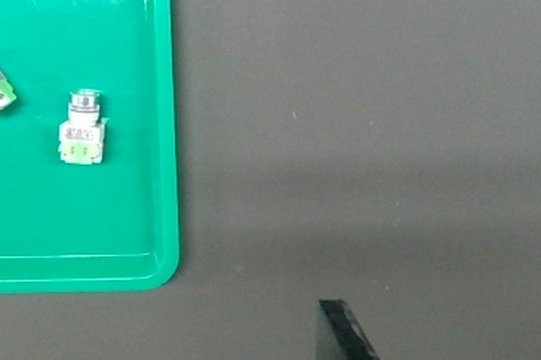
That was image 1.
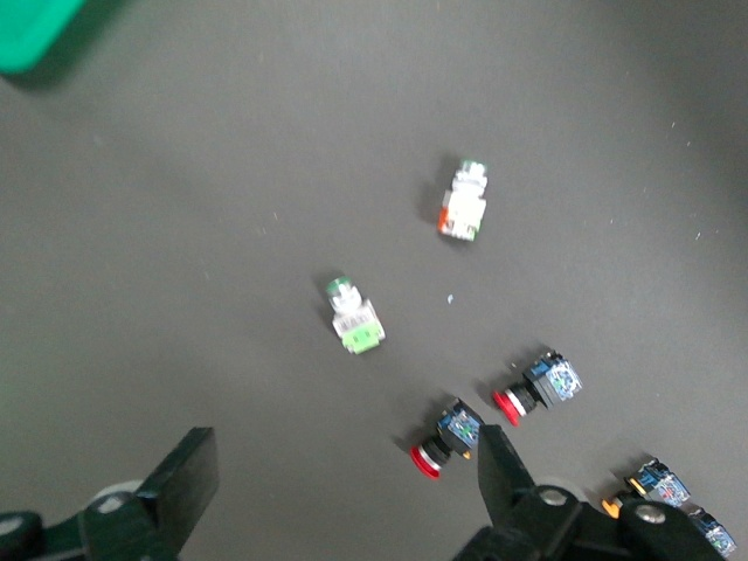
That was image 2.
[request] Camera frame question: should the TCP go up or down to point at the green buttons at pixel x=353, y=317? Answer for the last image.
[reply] To point right at the green buttons at pixel x=353, y=317, the image-frame shift for the gripper is up.
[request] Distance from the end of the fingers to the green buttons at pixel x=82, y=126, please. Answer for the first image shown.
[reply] The green buttons at pixel x=82, y=126 is located 370 millimetres from the end effector's fingertips.
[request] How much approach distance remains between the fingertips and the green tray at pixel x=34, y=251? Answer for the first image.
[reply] The along-axis distance from the fingertips to the green tray at pixel x=34, y=251 works out to 395 millimetres.
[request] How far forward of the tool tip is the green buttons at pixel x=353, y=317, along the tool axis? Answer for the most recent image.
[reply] Along the tool axis, the green buttons at pixel x=353, y=317 sits beyond the tool tip by 241 millimetres.
